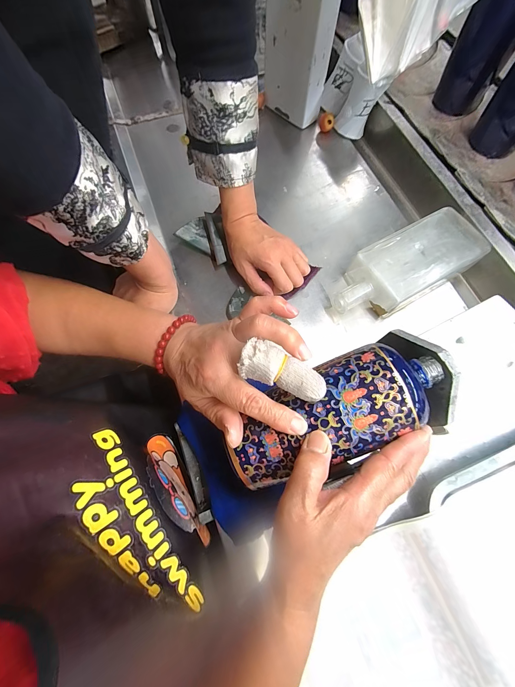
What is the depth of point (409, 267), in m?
0.360
